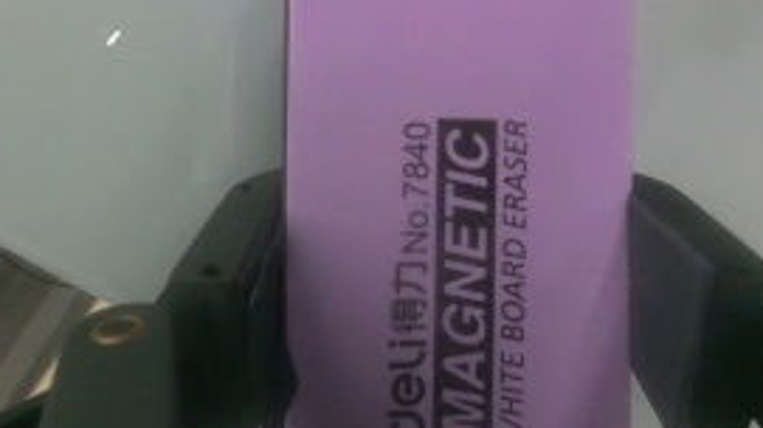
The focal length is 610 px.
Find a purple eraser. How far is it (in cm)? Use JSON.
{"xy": [460, 150], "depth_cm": 8.7}
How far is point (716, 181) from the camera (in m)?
0.19
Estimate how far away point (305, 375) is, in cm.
8.4
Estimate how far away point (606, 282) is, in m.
0.09
